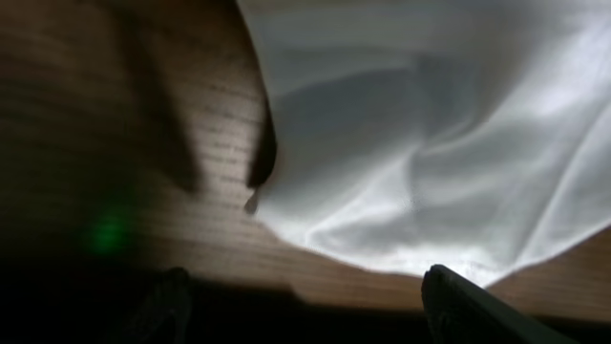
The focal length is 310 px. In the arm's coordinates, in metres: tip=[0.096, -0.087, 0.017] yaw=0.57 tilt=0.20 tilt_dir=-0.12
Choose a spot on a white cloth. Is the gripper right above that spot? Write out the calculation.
White cloth: at (440, 98)
Going straight down, the gripper lands at: (298, 242)
Error right in the image: about 0.045 m
Error up in the image: about 0.047 m
Image right, in the arm's axes = (cos(yaw), sin(yaw)) = (cos(0.57), sin(0.57)) = (0.842, 0.540)
Image up, in the arm's axes = (-sin(yaw), cos(yaw)) = (-0.540, 0.842)
Move = error right * image right + error up * image up = 0.045 * (0.842, 0.540) + 0.047 * (-0.540, 0.842) = (0.013, 0.064) m
New position = tip + move = (0.096, -0.087) + (0.013, 0.064) = (0.109, -0.023) m
Distance to move = sqrt(0.013^2 + 0.064^2) = 0.065 m
Lined up (within 0.02 m)? 0.065 >= 0.02, so no
